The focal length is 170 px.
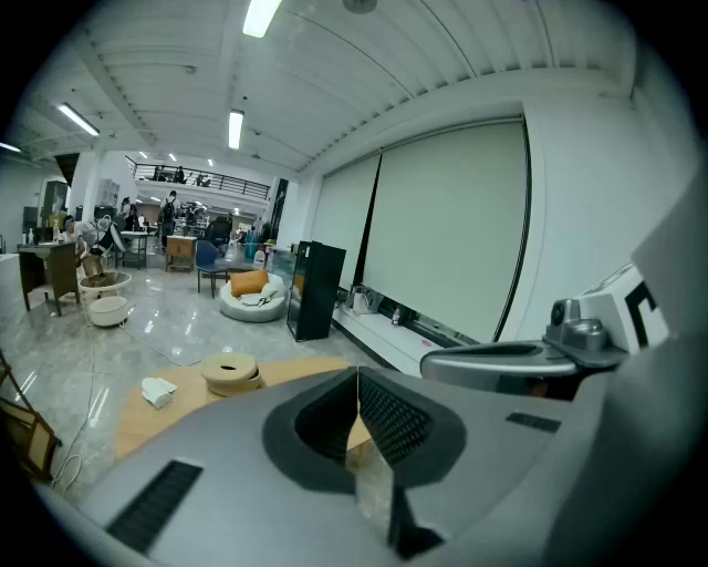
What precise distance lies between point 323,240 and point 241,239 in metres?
5.01

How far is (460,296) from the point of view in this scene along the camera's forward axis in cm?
121.1

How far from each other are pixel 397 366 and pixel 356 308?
0.72m

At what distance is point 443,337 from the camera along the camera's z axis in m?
1.47

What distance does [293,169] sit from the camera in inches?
140.86

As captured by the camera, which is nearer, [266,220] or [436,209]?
[436,209]

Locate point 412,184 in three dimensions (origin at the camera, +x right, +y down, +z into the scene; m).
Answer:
(0.632, -1.085, 1.603)

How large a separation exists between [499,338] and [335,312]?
1.79 meters

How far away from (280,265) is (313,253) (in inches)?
77.42

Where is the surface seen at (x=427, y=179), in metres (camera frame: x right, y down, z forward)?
(0.748, -1.060, 1.456)

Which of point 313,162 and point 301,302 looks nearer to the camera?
point 301,302

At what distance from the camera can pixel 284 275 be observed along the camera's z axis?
3165mm

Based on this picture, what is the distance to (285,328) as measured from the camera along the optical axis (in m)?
1.87

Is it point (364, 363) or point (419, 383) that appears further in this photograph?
point (364, 363)

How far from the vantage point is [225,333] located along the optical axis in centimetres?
142.5

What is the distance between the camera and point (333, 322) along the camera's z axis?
2.24 metres

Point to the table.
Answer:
(145,416)

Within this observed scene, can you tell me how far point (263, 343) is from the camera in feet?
4.83
